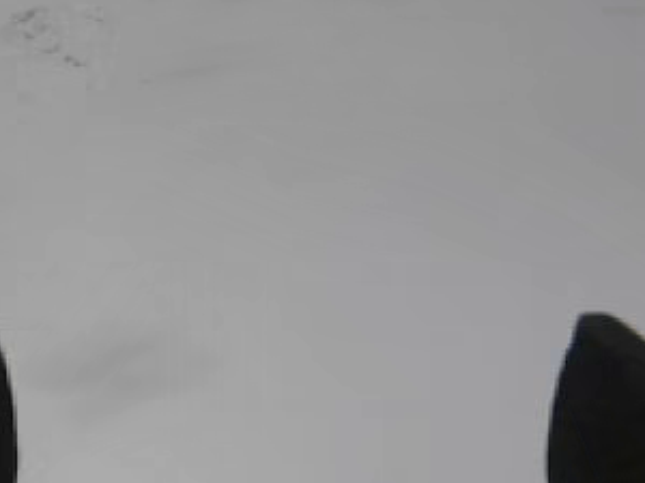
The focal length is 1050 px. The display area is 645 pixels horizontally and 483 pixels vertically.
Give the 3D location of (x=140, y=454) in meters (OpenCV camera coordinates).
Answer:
(-0.061, 0.072, 0.360)

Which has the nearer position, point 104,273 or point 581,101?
point 104,273

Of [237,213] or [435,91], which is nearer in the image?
[237,213]

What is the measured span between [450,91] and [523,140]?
0.040 meters

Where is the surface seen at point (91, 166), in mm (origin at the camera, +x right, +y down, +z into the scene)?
(-96, -31, 433)

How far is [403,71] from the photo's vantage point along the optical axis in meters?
0.454

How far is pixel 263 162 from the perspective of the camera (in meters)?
0.429

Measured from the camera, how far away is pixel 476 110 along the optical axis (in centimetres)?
44.0

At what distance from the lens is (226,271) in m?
0.399

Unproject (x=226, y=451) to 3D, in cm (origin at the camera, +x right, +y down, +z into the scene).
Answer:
(-3.2, 7.1, 35.9)

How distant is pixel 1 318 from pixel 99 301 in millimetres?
37

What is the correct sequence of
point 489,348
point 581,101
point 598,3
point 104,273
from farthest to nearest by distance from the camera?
1. point 598,3
2. point 581,101
3. point 104,273
4. point 489,348

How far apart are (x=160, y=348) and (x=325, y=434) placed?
6.9 centimetres

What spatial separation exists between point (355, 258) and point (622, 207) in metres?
0.105

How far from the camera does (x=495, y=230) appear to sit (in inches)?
15.93

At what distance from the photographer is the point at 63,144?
44.0 centimetres

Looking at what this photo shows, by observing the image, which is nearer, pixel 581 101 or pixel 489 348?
pixel 489 348

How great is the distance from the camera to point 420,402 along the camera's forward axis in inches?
14.40

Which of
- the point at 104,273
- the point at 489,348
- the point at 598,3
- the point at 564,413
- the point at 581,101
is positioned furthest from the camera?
the point at 598,3

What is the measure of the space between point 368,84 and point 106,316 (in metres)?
0.151

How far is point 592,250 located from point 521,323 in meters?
0.043

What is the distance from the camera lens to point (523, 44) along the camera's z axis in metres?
0.461

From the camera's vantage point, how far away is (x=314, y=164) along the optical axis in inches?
16.82
